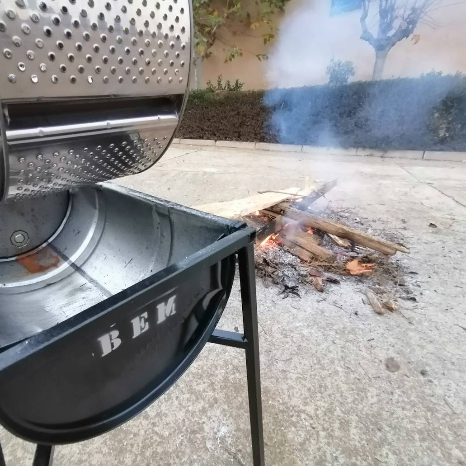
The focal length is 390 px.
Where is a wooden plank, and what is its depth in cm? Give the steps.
Position in the image: (345, 232)
Opposite edges: (285, 210), (408, 251)
Apparent size = sqrt((408 - 285)^2 + (251 - 210)^2) = 130 px
Actual size: about 65.0 cm
Distance = focal length * actual size / apparent size = 390 * 65.0 / 130 = 195.0 cm
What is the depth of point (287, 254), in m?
1.98
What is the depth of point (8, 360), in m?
0.65
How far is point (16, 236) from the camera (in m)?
1.17
